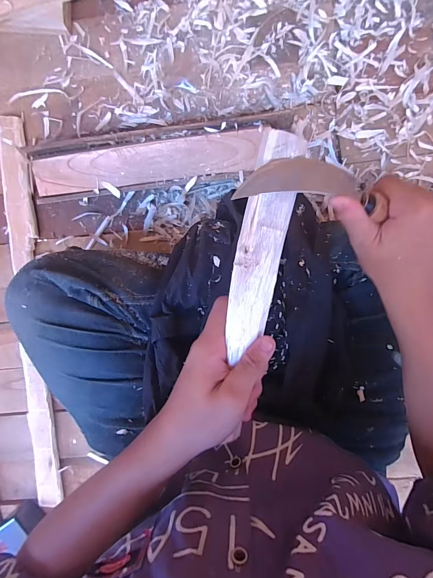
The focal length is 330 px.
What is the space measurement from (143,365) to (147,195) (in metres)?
0.312

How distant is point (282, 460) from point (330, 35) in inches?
24.40

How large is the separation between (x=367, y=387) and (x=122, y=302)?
310mm

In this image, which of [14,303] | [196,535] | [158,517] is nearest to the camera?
[196,535]

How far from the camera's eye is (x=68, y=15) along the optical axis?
54.7 centimetres

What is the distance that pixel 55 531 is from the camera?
0.958 ft

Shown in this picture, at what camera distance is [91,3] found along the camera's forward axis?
54.6cm

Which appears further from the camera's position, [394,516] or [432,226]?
[394,516]

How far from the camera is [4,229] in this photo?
59.6cm

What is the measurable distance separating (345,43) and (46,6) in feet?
1.538

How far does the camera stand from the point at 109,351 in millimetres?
388

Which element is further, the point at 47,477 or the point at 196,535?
the point at 47,477

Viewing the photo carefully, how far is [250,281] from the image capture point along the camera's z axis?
24.9cm

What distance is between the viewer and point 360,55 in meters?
0.528

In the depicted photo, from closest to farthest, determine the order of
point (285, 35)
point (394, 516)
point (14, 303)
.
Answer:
1. point (394, 516)
2. point (14, 303)
3. point (285, 35)

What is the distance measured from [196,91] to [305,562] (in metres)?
0.616

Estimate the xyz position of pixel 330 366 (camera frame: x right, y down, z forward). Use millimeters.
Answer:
(130, 88, 379)

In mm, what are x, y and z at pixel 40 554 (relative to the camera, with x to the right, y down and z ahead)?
(-151, 228, 286)

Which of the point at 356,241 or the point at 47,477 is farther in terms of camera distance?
the point at 47,477

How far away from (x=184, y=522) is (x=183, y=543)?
0.017 meters

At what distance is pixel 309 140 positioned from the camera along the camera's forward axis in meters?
0.552

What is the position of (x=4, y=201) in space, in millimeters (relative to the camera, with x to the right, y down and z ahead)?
(-367, -152, 575)

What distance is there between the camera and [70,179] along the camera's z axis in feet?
1.788
